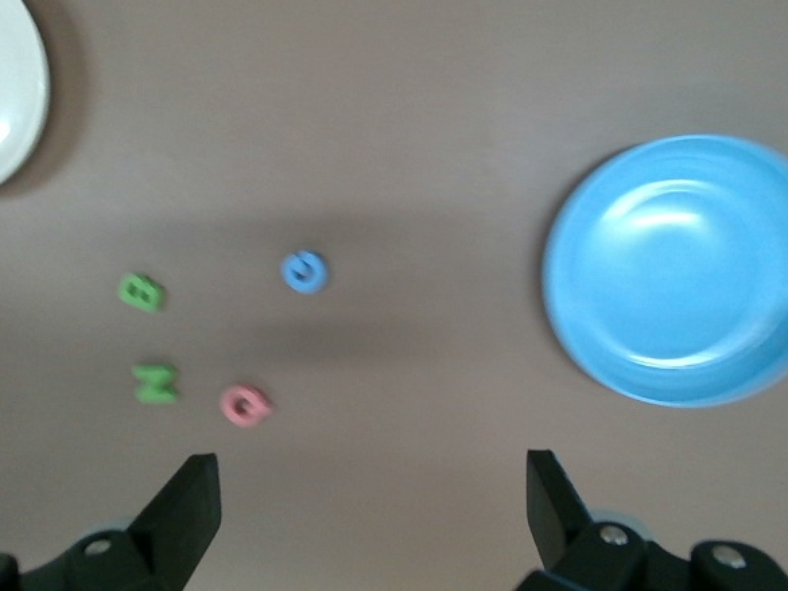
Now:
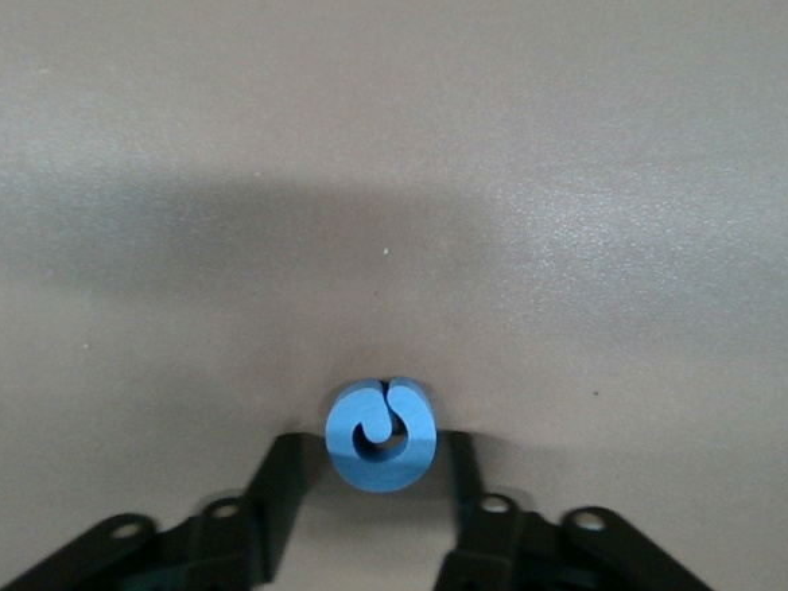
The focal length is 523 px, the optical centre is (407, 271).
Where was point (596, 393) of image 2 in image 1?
[384, 247]
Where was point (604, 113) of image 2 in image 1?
[369, 144]
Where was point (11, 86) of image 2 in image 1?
[163, 168]
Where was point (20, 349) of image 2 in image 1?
[180, 261]
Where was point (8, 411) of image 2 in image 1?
[179, 284]
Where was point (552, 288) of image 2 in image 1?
[361, 211]
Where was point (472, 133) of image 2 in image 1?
[323, 159]
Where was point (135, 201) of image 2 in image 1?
[211, 202]
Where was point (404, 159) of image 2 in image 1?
[301, 172]
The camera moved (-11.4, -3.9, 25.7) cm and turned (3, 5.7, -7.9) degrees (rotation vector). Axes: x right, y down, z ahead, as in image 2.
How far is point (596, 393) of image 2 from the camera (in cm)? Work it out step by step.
In image 1: (384, 247)
Lens distortion: small
Without the rotation = (384, 247) rotated by (-3, -5.7, 7.9) degrees = (333, 268)
Shift in x = 333 - 596 = -263 px
Pixels from centre = 333 - 407 = -74 px
Depth = (focal length · move right - pixels from centre · move ahead) / shift = (523 · (-11.4) - (-74) · 25.7) / (-263) = (-5962.2 - (-1901.8)) / (-263) = -4060.4 / (-263) = 15.4 cm
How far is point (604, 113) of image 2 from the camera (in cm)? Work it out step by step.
In image 1: (369, 144)
Lens distortion: small
Without the rotation = (369, 144) rotated by (-3, -5.7, 7.9) degrees = (333, 164)
Shift in x = 333 - 604 = -271 px
Pixels from centre = 333 - 407 = -74 px
Depth = (focal length · move right - pixels from centre · move ahead) / shift = (523 · (-11.4) - (-74) · 25.7) / (-271) = (-5962.2 - (-1901.8)) / (-271) = -4060.4 / (-271) = 15.0 cm
